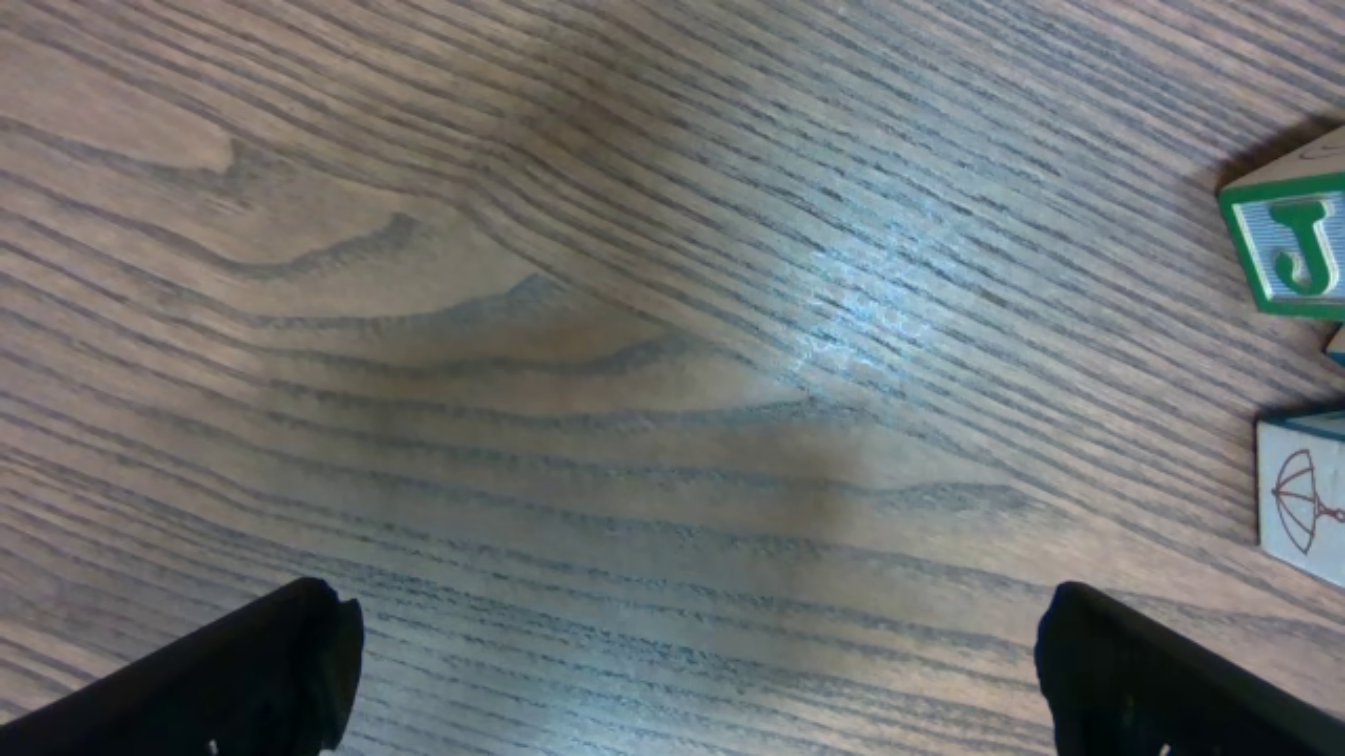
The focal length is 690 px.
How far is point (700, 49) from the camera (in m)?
0.138
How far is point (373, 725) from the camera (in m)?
0.160
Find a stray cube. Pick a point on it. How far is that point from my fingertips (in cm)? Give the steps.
Where the fingertips would meet: pixel (668, 621), depth: about 9.5 cm
Stray cube: pixel (1283, 202), depth: about 12.6 cm
Forward = object depth - fingertip depth = 12.6 - 9.5 = 3.1 cm
Right of the fingertips: about 11.4 cm
Down from the fingertips: about -6.7 cm
Total distance = sqrt(forward^2 + right^2 + down^2) = sqrt(3.1^2 + 11.4^2 + (-6.7)^2) = 13.6 cm
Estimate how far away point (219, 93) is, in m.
0.139
